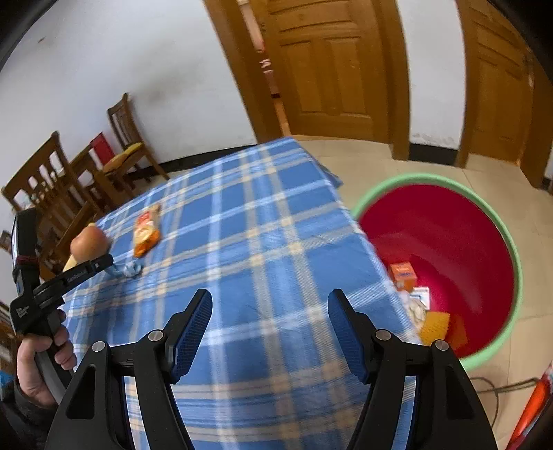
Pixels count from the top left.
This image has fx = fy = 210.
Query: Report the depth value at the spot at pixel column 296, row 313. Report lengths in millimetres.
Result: about 160 millimetres
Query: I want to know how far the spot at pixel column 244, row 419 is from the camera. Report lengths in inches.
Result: about 4 inches
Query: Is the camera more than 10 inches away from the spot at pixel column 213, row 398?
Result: nope
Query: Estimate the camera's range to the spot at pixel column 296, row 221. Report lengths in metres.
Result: about 0.22 metres
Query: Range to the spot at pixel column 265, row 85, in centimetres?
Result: about 116 centimetres
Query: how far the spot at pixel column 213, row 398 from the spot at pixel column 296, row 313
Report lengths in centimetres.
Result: about 10 centimetres
